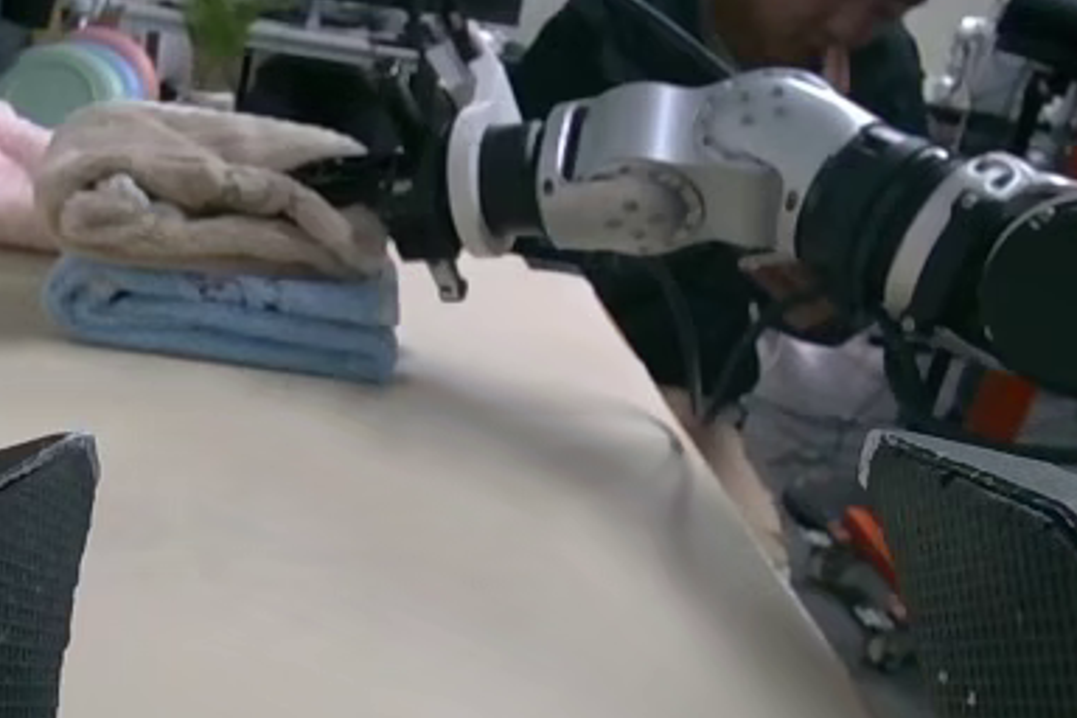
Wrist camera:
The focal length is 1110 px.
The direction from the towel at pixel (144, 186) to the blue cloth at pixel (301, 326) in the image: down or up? Down
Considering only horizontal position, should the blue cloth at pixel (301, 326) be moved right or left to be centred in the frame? Right
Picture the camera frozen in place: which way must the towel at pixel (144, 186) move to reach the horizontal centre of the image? Right
